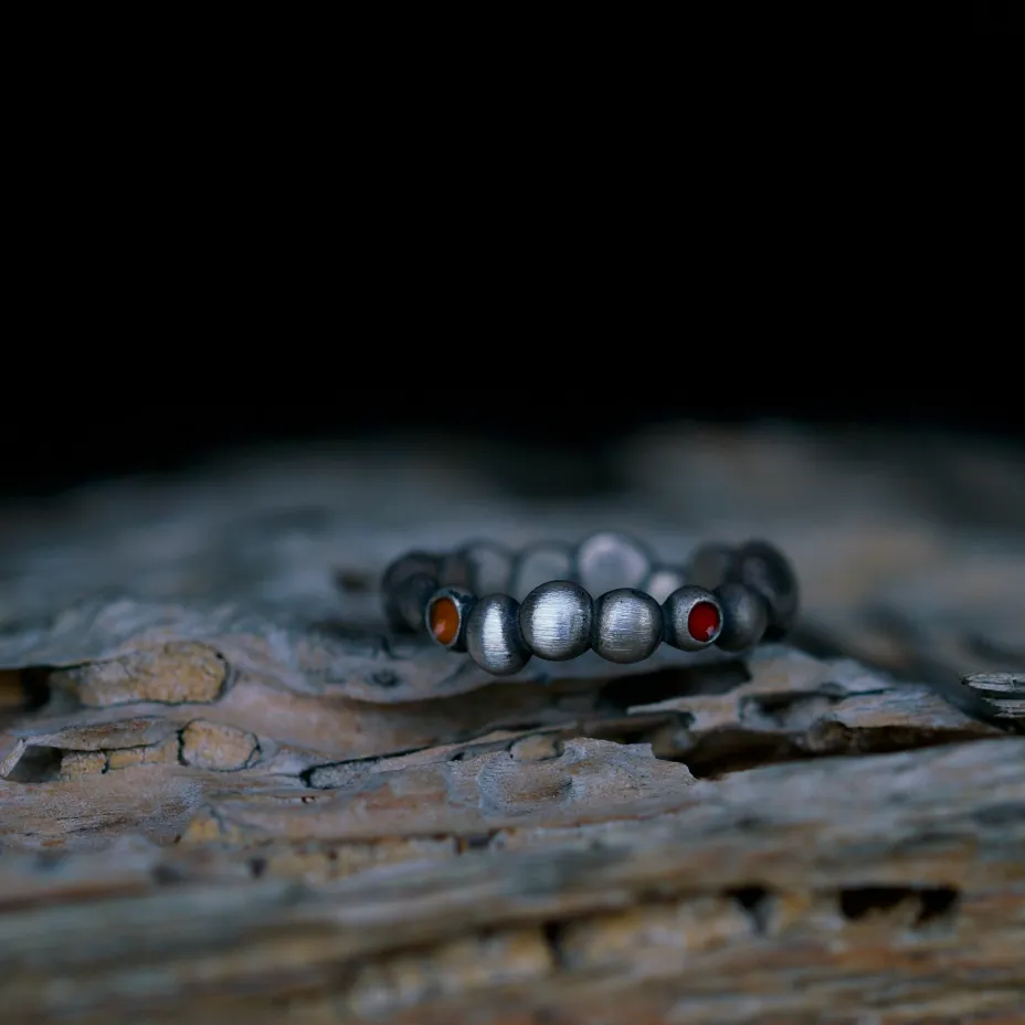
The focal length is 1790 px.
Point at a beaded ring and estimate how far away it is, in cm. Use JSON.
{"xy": [590, 599], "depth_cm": 9.4}
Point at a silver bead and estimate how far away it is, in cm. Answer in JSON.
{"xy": [557, 621], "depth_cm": 9.4}
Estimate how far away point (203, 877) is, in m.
0.076
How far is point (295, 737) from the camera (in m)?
0.093
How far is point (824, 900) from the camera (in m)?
0.077
